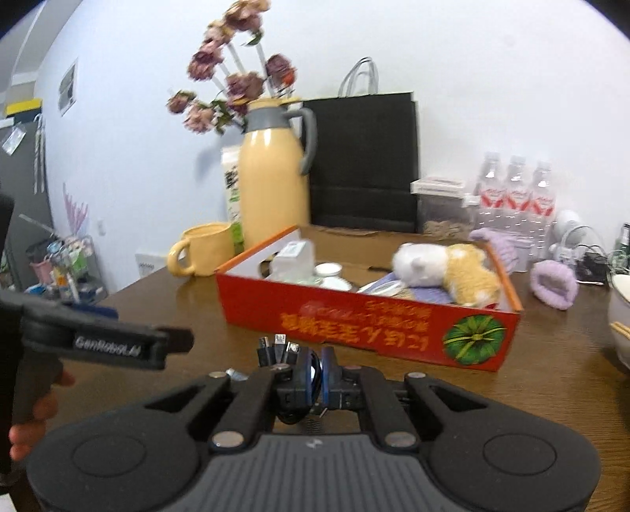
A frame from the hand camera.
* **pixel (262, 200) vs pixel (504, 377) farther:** pixel (262, 200)
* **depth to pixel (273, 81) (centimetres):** 49
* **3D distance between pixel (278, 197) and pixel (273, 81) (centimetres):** 26
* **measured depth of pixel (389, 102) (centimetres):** 48
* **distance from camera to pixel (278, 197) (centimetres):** 52
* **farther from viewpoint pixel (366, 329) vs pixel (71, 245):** pixel (71, 245)
